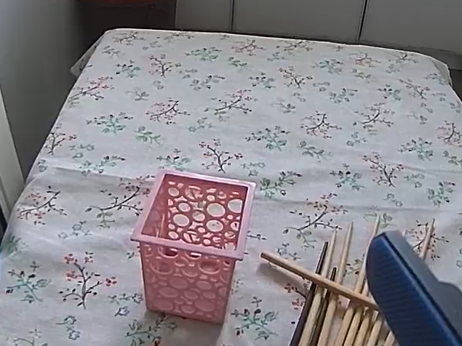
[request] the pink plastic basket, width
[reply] 75mm
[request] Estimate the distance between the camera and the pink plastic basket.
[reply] 300mm
